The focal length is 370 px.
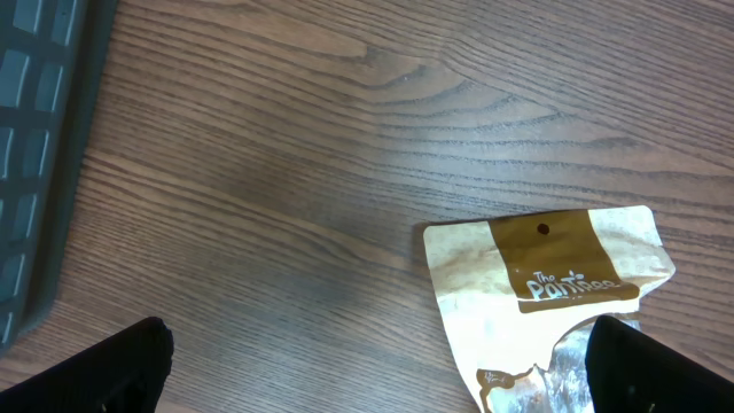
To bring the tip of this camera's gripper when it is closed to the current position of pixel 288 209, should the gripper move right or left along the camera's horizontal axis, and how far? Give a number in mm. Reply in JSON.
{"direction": "left", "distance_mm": 54}

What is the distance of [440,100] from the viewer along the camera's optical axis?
0.803 ft

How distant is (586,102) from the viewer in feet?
0.80

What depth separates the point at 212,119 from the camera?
0.812 ft

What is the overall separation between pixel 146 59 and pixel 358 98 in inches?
5.61

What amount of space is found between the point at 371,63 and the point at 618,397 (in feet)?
0.72

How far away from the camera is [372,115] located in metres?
0.25

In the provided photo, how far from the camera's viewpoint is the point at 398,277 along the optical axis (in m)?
0.26

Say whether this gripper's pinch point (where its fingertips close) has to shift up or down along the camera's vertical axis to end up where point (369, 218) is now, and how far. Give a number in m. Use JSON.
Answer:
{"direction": "up", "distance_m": 0.027}

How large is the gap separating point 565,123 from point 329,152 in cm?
15.8

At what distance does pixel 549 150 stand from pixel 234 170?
212 mm

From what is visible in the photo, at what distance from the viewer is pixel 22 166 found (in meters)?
0.19

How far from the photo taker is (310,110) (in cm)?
24.6

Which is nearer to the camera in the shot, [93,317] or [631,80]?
[631,80]

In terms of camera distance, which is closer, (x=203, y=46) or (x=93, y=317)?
(x=203, y=46)

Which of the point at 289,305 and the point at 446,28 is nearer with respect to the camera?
the point at 446,28

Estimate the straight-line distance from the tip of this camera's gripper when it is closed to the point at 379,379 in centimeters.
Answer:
19.5

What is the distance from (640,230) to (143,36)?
35.3cm

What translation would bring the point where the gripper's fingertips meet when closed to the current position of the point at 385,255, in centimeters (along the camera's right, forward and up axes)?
(1.3, 16.2, 0.1)

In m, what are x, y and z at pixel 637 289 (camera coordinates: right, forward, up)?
(0.154, 0.212, -0.047)

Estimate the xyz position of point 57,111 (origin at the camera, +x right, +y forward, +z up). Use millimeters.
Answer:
(-174, 206, 54)

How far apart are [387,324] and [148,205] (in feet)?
0.61

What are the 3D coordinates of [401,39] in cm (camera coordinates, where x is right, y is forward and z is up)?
(2.1, 24.1, 10.9)

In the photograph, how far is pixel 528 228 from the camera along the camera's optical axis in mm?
241

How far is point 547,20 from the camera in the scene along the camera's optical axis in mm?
238
